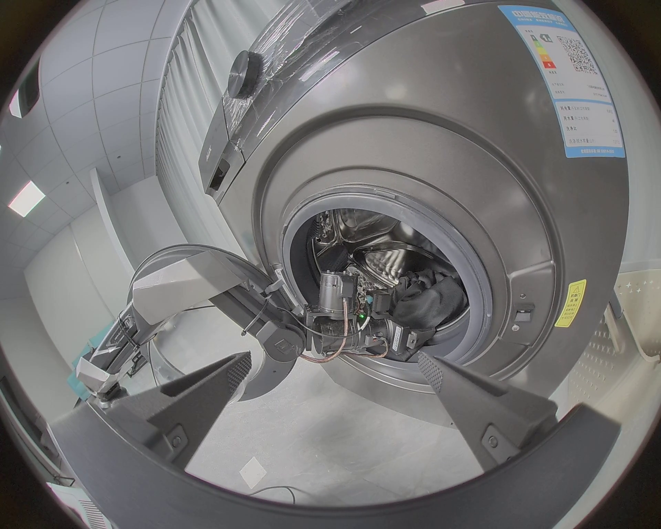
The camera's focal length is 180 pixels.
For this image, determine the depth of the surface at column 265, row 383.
The surface at column 265, row 383 sits about 40.9 cm away.
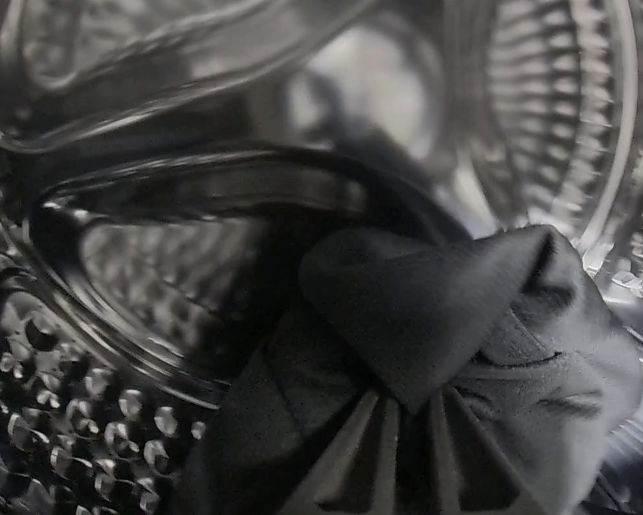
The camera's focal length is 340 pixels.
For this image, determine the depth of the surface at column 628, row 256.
The surface at column 628, row 256 sits about 21.6 cm away.
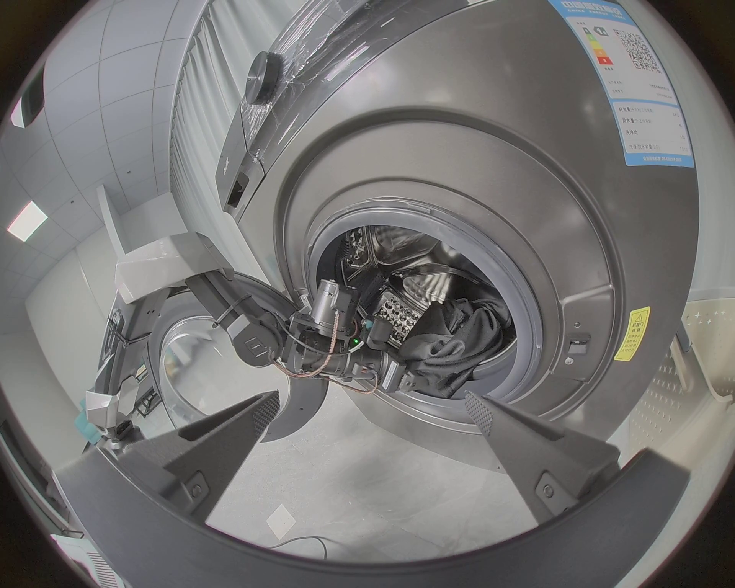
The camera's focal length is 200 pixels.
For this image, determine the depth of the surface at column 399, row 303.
The surface at column 399, row 303 sits about 60.8 cm away.
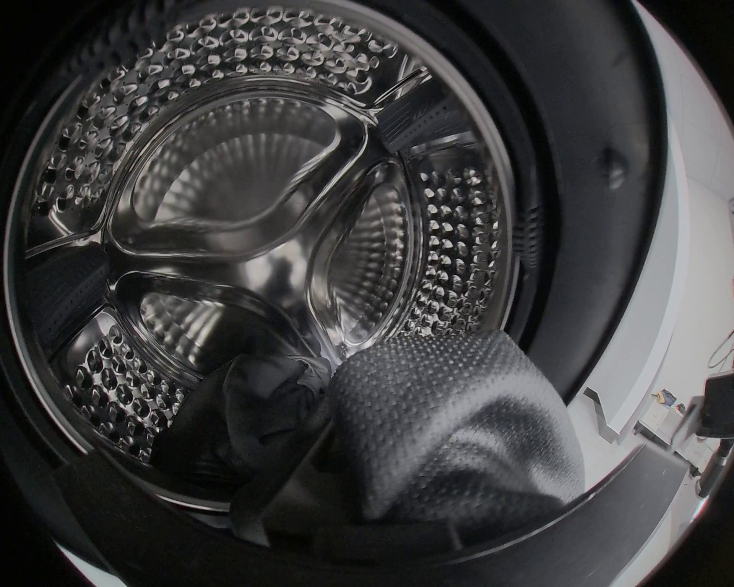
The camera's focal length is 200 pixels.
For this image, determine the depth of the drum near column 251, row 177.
The drum near column 251, row 177 sits about 20.0 cm away.
